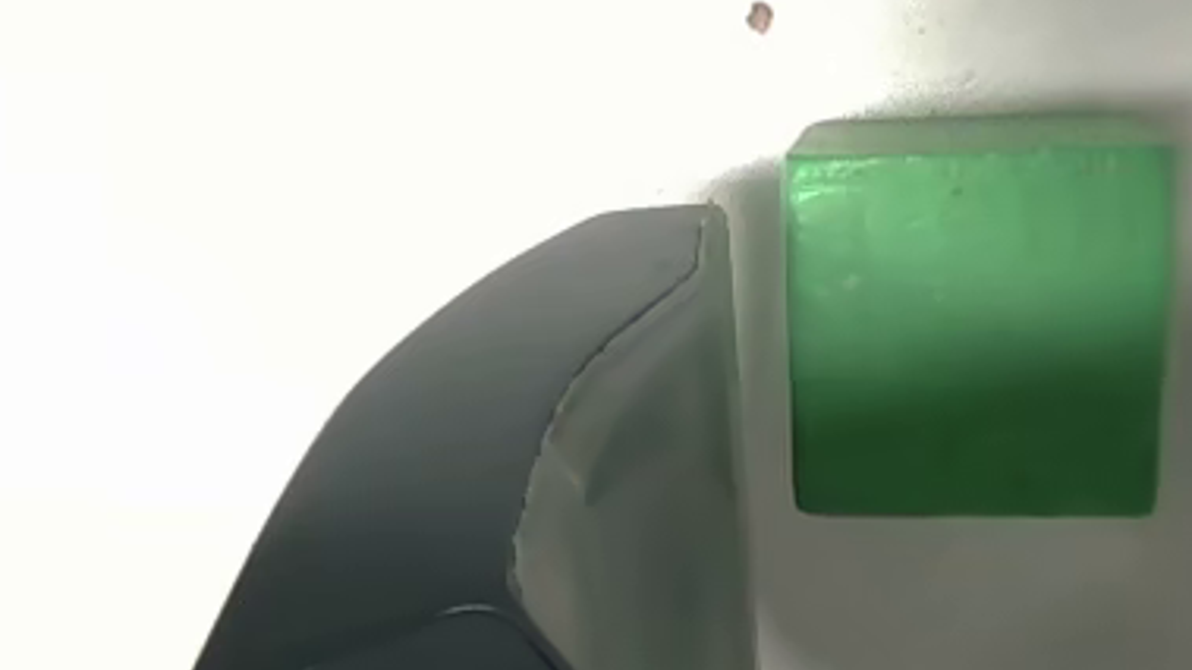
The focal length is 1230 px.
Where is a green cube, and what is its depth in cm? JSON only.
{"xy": [982, 316], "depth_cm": 13.1}
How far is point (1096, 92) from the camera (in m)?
0.158
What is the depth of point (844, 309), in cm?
13.3
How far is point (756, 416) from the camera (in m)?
0.175
